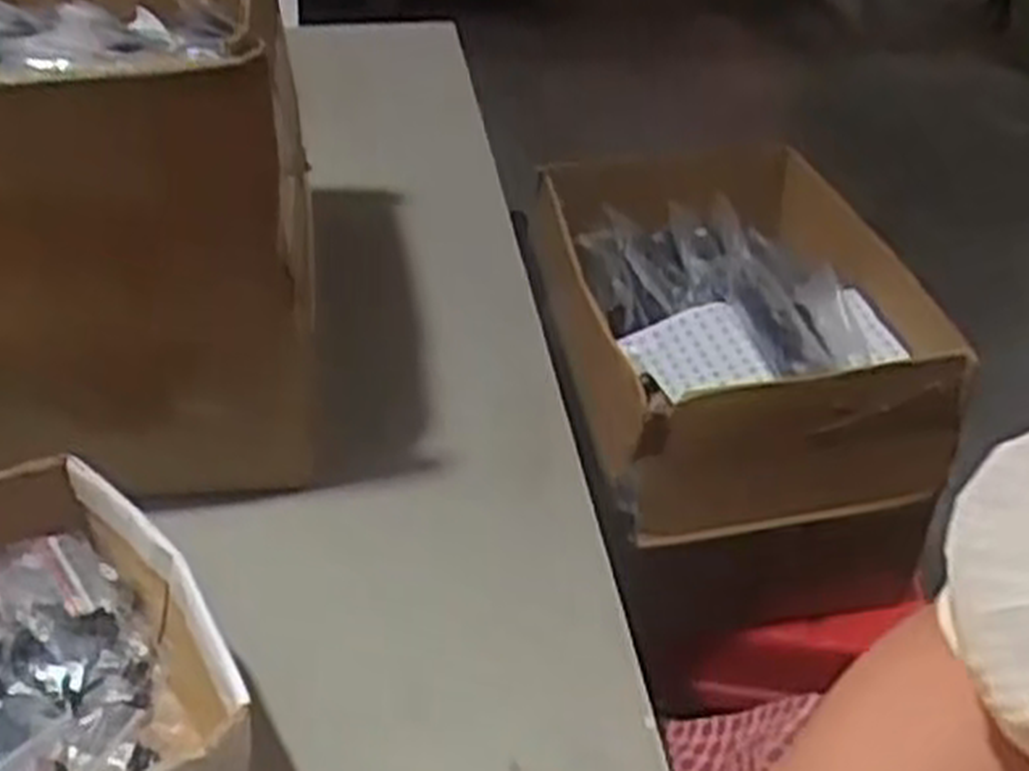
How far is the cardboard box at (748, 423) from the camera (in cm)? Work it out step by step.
Endpoints: (560, 347), (971, 347)
Physical size ≈ 33.5 cm
Apparent size = 971 - 560 = 411 px
Focal length ≈ 1220 px
Depth = focal length · physical size / apparent size = 1220 · 33.5 / 411 = 99.4 cm
